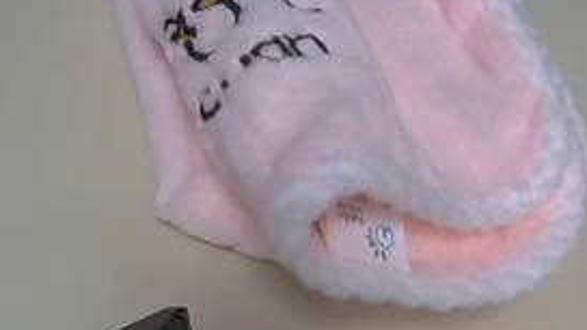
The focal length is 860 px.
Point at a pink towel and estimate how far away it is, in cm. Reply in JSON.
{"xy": [365, 124], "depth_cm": 22.2}
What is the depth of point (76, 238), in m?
0.234
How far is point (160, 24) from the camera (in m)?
0.253
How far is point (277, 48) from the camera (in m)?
0.226
